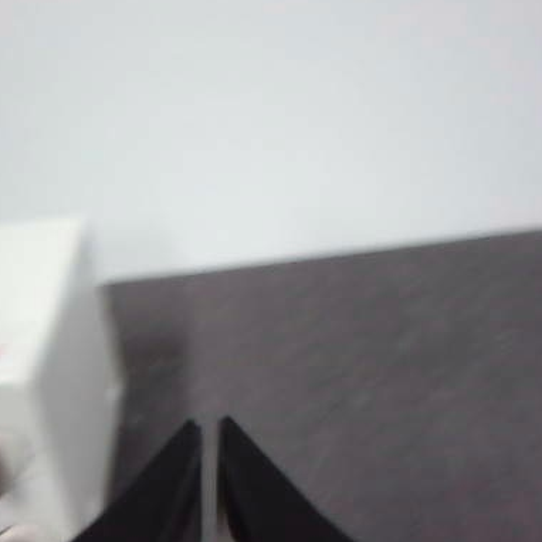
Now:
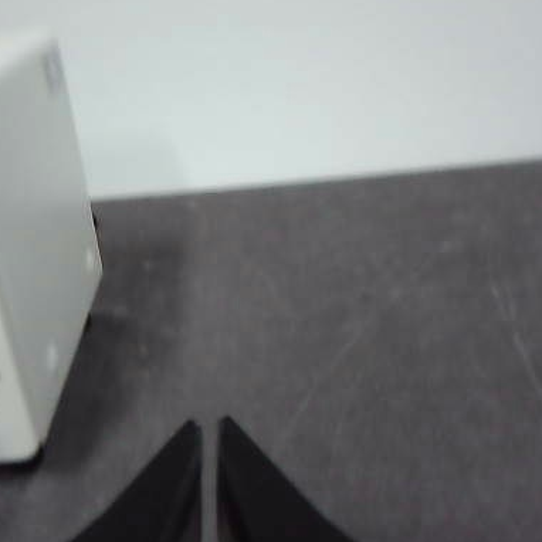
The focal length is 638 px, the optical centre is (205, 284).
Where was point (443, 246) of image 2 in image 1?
[403, 340]
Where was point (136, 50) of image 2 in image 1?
[134, 159]
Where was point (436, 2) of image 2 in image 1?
[395, 111]
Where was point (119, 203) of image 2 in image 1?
[122, 286]
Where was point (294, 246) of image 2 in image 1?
[278, 339]
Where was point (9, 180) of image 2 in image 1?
[63, 392]
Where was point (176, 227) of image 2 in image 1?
[176, 317]
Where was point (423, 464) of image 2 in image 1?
out of view
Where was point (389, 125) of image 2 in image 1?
[358, 211]
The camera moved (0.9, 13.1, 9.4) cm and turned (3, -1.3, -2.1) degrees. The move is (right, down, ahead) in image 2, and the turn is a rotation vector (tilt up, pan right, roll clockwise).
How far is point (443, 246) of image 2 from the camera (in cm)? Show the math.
Match in image 1: (403, 340)
Lens distortion: small
With the camera's turn undone = (403, 340) rotated by (-3, 1.3, 2.1) degrees = (417, 382)
Disparity in y = 382 - 246 = 136 px
Pixels from centre = 382 - 284 = 98 px
Depth = (focal length * move down - pixels from centre * move ahead) / disparity = (638 * 13.1 - 98 * 9.4) / 136 = (8357.8 - 921.2) / 136 = 7436.6 / 136 = 54.7 cm
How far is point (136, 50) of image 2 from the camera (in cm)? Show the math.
Match in image 1: (134, 159)
Lens distortion: small
With the camera's turn undone = (134, 159) rotated by (-3, 1.3, 2.1) degrees = (153, 191)
Disparity in y = 191 - 50 = 141 px
Pixels from centre = 191 - 284 = -93 px
Depth = (focal length * move down - pixels from centre * move ahead) / disparity = (638 * 13.1 - (-93) * 9.4) / 141 = (8357.8 - (-874.2)) / 141 = 9232 / 141 = 65.5 cm
